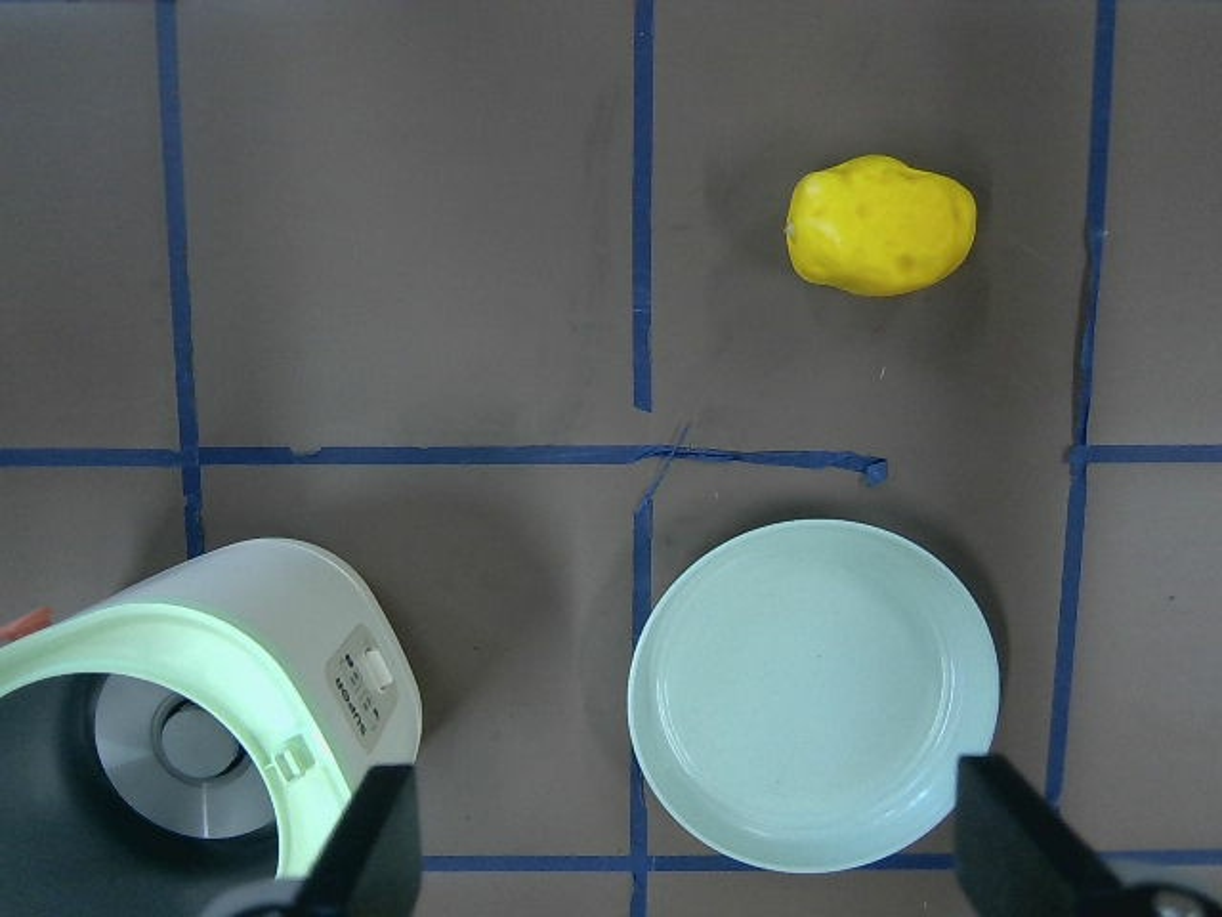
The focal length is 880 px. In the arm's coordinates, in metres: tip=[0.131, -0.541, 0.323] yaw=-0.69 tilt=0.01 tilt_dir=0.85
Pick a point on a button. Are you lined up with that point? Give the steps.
Button: at (373, 675)
Where the gripper would land: (639, 517)
Offset right in the picture ≈ -0.126 m
Offset up in the picture ≈ -0.061 m
Picture right, in the arm's axes = (cos(yaw), sin(yaw)) = (cos(-0.69), sin(-0.69)) = (0.771, -0.637)
Picture up, in the arm's axes = (-sin(yaw), cos(yaw)) = (0.637, 0.771)
Move = offset right × picture right + offset up × picture up = -0.126 × (0.771, -0.637) + (-0.061) × (0.637, 0.771) = (-0.136, 0.033) m
Target = tip + move = (0.131, -0.541) + (-0.136, 0.033) = (-0.005, -0.508) m
Length of the move = √((-0.136)² + 0.033²) = 0.140 m
Lined up (within 0.02 m)? 0.140 ≥ 0.02, so no
